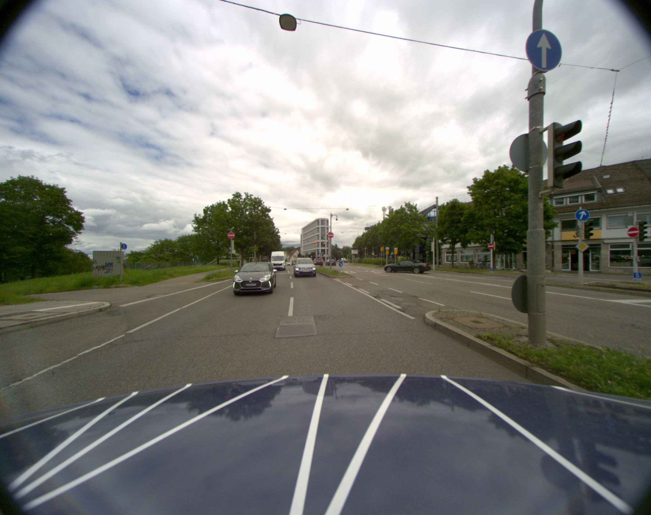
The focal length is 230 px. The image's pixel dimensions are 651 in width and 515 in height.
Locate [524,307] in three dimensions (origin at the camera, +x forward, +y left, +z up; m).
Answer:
(3.45, -2.98, -0.71)

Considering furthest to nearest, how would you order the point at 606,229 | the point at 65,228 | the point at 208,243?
1. the point at 208,243
2. the point at 65,228
3. the point at 606,229

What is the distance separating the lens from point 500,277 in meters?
22.0

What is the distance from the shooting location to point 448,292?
1176 cm

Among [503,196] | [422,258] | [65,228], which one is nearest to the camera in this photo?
[503,196]

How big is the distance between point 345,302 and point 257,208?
20343mm

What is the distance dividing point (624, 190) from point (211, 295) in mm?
40324

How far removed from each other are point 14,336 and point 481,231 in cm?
3747

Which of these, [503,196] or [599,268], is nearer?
[503,196]

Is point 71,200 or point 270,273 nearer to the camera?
point 270,273

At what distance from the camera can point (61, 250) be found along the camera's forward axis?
3272cm

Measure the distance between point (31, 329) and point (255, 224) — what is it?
19782 mm

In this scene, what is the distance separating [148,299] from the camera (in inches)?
393

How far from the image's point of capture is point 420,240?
45.0 meters

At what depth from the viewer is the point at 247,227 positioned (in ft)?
93.1

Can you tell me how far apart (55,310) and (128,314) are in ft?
8.01

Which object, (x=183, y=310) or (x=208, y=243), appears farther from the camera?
(x=208, y=243)

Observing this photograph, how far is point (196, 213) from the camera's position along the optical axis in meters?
45.8

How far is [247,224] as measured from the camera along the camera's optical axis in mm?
26415

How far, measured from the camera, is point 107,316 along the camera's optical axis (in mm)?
7048

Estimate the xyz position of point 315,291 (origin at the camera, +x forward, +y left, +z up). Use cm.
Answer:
(1164, 56, -157)

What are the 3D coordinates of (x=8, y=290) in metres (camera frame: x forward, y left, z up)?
(17.81, 24.78, -2.39)

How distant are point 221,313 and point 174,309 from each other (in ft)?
6.76
